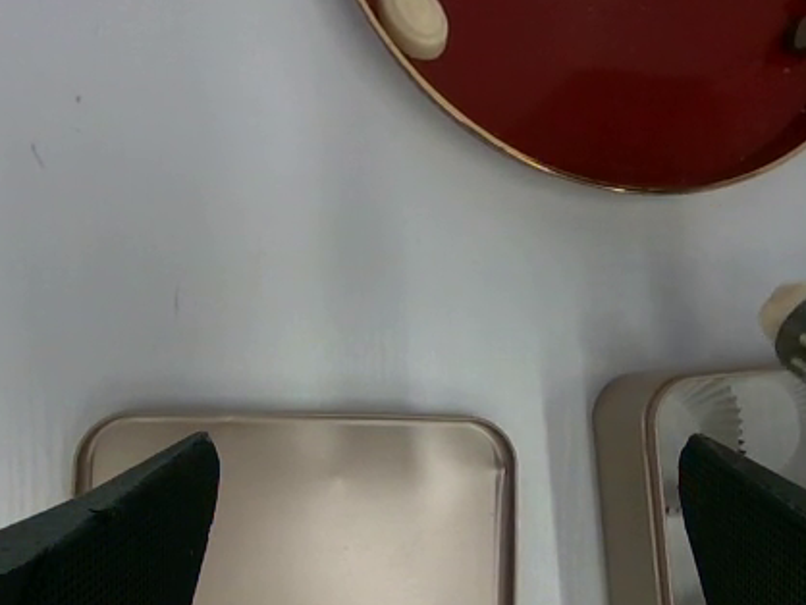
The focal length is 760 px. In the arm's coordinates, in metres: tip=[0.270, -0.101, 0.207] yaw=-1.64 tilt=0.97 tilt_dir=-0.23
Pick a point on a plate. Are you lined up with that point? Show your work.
Plate: at (627, 68)
Spot straight below the gripper: (352, 435)
Gap right in the picture ≈ 0.131 m
Gap up in the picture ≈ 0.177 m
Picture right, in the arm's axes = (cos(yaw), sin(yaw)) = (cos(-1.64), sin(-1.64)) = (-0.069, -0.998)
Picture up, in the arm's axes = (-sin(yaw), cos(yaw)) = (0.998, -0.069)
Move = gap right × picture right + gap up × picture up = 0.131 × (-0.069, -0.998) + 0.177 × (0.998, -0.069) = (0.168, -0.143) m
Target = tip + move = (0.270, -0.101) + (0.168, -0.143) = (0.438, -0.244) m
Distance to move = √(0.168² + (-0.143)²) = 0.221 m
Lined up (within 0.02 m)? 0.221 ≥ 0.02, so no
